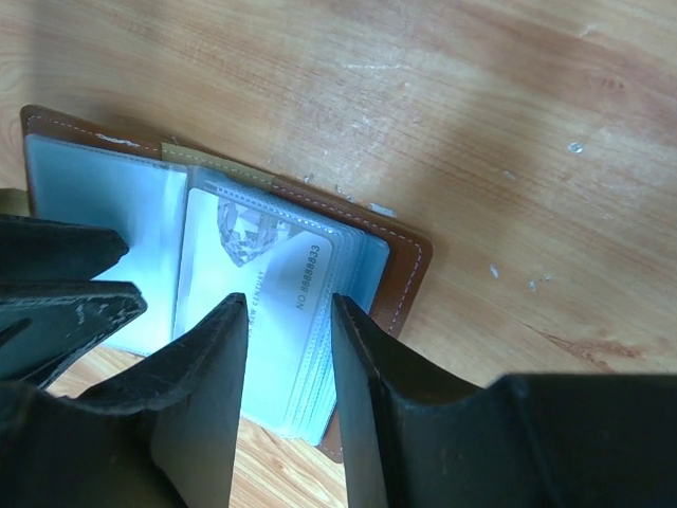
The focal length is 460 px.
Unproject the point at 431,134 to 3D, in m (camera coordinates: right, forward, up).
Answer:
(0.026, 0.132, 0.034)

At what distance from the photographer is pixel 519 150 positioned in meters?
0.13

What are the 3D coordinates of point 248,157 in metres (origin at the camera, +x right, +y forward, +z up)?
(-0.031, 0.154, 0.033)

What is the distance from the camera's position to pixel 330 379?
0.17 m

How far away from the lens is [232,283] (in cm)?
16.1

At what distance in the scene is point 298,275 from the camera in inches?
5.99

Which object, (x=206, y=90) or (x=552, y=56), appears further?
(x=206, y=90)

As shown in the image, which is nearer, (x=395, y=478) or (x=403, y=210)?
(x=395, y=478)

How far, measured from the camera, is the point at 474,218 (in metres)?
0.14

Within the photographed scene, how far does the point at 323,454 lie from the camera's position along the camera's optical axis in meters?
0.19

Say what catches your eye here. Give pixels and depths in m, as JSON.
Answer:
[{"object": "pale credit card", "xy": [270, 254], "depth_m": 0.152}]

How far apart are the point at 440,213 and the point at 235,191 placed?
0.07 metres

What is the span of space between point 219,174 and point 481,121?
8.6cm

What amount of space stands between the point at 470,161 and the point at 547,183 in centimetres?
2.1

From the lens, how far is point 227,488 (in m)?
0.10

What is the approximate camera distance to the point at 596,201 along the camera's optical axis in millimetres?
125

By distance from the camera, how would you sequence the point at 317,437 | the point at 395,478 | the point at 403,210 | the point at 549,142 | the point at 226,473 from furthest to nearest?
the point at 317,437
the point at 403,210
the point at 549,142
the point at 226,473
the point at 395,478

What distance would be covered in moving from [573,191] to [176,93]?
0.421 feet
